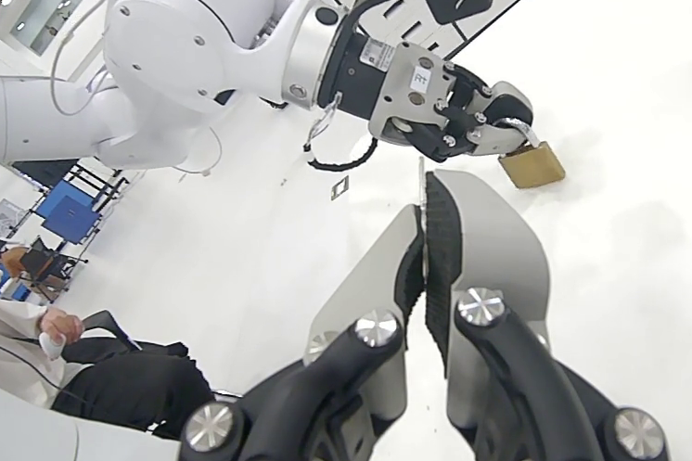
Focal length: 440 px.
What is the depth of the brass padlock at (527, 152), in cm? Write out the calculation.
True size ≈ 3.8 cm
Endpoints: (503, 168), (543, 142)
Apparent size = sqrt((543 - 503)^2 + (168 - 142)^2) = 48 px
Depth = focal length * true size / apparent size = 440 * 3.8 / 48 = 34.8 cm
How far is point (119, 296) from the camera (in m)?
3.93
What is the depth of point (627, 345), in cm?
23.9
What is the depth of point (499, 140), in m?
0.34
